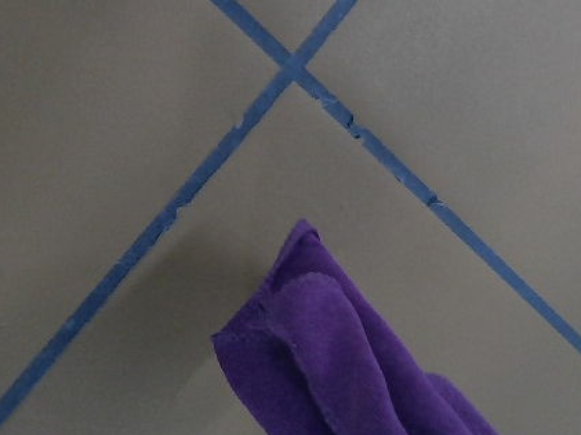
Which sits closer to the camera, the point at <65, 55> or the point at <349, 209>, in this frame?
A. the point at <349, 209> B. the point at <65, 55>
B.
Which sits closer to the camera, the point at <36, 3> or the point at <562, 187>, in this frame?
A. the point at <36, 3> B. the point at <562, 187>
A.
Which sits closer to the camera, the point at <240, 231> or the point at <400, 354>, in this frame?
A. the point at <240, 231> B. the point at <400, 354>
B.
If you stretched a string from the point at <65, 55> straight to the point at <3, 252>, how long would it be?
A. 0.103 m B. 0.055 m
A.
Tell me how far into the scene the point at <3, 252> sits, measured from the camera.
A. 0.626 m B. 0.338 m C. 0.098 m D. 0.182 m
B.
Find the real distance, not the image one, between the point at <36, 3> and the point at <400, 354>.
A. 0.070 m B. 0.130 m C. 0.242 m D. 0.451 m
C.
